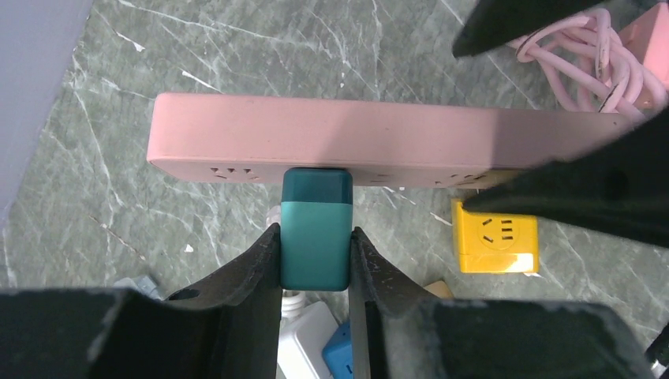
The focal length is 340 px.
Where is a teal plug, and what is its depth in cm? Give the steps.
Location: (316, 197)
Opposite edges: (314, 289), (318, 169)
Span in the image = sqrt((318 - 314)^2 + (289 - 169)^2) = 120 px
True span: about 4.3 cm
Distance from the camera = focal length * true span / span in the image = 340 * 4.3 / 120 = 12.2 cm
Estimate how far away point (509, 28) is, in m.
0.156
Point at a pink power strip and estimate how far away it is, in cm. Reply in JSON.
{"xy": [226, 138], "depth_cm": 12.5}
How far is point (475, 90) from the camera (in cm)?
32.3
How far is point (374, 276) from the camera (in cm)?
8.9
